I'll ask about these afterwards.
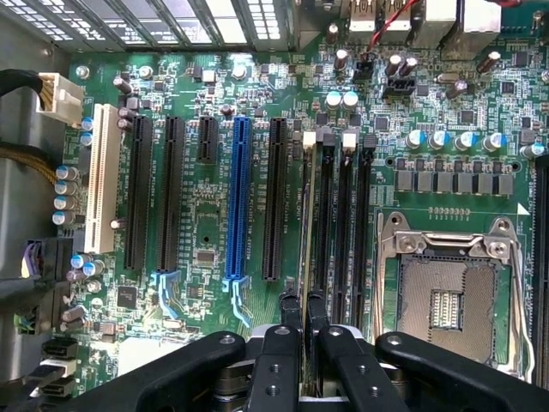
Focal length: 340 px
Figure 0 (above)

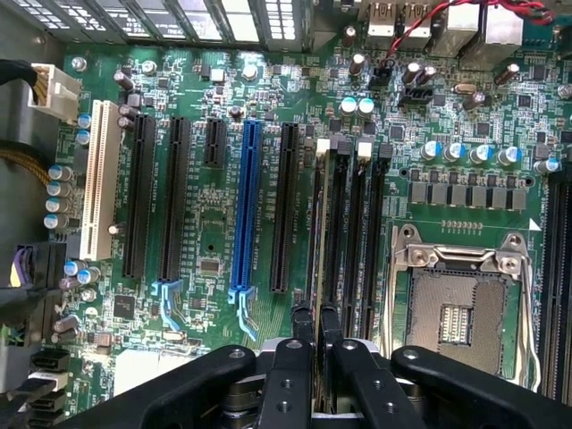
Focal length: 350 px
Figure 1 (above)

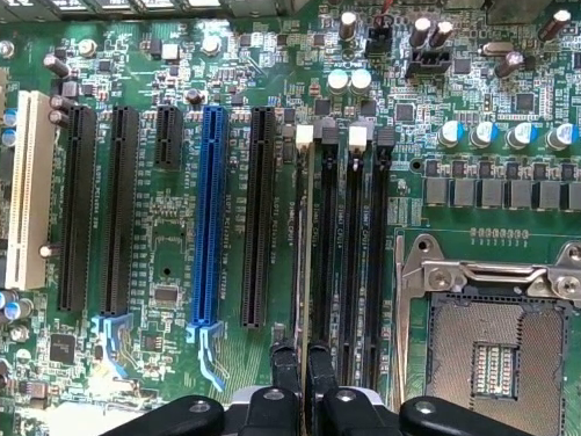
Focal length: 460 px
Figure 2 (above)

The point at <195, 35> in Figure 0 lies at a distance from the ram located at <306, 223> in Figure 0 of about 12.3 centimetres.
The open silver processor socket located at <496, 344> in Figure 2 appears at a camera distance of 18.0 centimetres.
